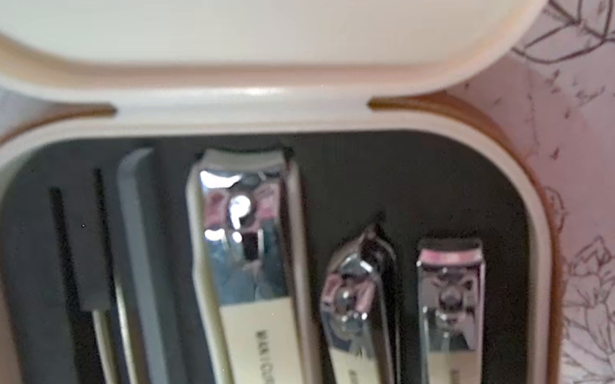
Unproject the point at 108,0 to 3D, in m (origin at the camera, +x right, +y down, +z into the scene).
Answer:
(-0.030, -0.029, 0.093)

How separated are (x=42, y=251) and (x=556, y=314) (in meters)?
0.096

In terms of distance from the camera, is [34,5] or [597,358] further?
[597,358]

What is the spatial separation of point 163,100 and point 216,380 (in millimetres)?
53

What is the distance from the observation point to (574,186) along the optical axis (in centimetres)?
10.6

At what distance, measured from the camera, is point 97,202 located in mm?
113

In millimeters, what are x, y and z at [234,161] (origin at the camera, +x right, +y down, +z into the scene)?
(-12, -6, 103)

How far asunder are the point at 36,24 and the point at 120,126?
19 mm

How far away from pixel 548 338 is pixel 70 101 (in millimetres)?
94

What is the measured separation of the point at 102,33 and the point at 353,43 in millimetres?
40

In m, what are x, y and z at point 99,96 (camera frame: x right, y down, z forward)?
(-0.032, -0.015, 0.099)

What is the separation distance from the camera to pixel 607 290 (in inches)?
4.42

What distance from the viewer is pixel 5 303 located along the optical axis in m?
0.119

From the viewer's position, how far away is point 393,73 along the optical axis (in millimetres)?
88

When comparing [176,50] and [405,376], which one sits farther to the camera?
[405,376]

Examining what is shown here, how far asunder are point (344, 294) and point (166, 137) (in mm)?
42

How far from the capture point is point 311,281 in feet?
0.362

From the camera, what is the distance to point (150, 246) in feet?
0.360

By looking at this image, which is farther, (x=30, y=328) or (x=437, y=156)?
(x=30, y=328)

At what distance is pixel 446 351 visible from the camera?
106mm

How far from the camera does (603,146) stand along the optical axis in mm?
102
